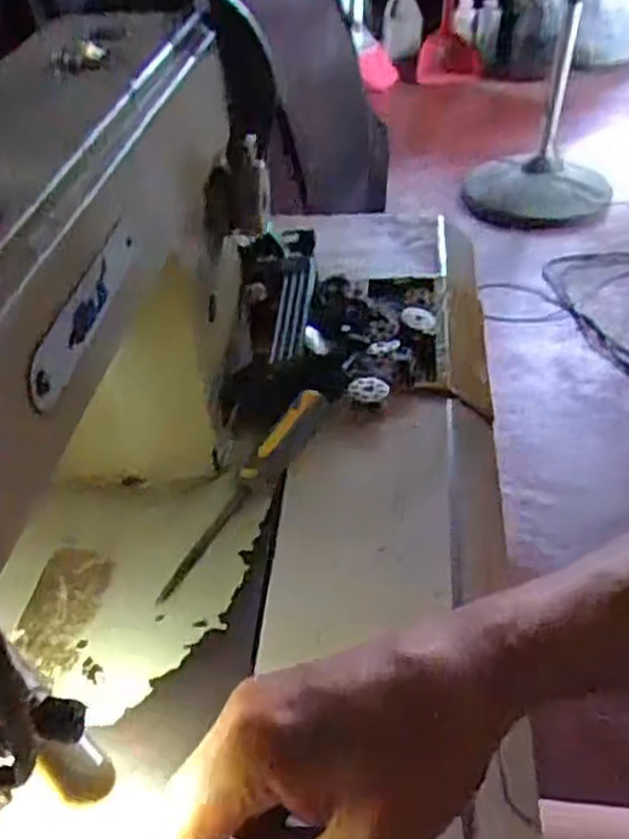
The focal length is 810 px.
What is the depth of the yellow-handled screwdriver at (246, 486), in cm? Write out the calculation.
Edge pixels: (322, 394), (156, 601)
True size across the view ≈ 14.9 cm
Size in the image = √((322 - 156)² + (601 - 394)²) = 265 px
Depth = focal length · true size / size in the image = 810 · 14.9 / 265 = 45.5 cm
